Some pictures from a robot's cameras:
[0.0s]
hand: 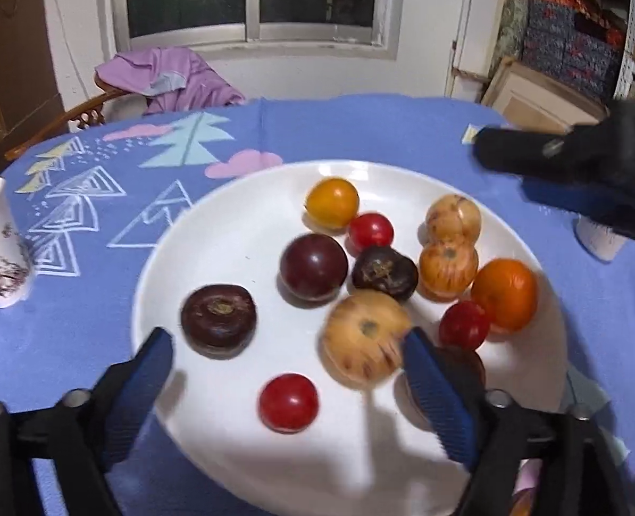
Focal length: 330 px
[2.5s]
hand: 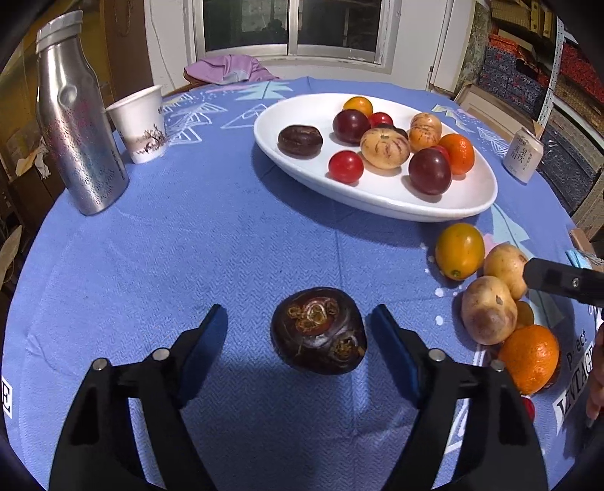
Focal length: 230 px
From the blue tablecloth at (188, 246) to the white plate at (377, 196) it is 12.7 centimetres.
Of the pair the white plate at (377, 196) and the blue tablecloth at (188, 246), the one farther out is the blue tablecloth.
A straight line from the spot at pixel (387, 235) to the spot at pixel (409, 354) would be 10.4 centimetres long.
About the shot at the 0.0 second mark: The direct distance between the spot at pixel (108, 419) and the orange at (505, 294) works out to 18.7 centimetres.
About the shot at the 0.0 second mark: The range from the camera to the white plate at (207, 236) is 21.1 centimetres.
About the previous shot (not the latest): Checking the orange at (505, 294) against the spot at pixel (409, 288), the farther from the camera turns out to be the spot at pixel (409, 288).
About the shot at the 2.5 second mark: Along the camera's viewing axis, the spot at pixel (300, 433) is 8.4 centimetres out.
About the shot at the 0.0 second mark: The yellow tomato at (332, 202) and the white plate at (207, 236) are 8.9 centimetres apart.
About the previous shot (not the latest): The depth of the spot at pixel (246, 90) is 113.2 centimetres.
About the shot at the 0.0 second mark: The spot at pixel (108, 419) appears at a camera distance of 5.9 centimetres.
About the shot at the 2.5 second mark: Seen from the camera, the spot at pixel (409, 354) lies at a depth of 7.1 centimetres.
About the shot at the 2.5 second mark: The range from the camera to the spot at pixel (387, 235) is 16.1 centimetres.
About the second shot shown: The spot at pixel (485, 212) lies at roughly 18.6 centimetres from the camera.
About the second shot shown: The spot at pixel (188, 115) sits 30.4 centimetres from the camera.
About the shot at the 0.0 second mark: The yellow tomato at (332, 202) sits 22.5 centimetres from the camera.
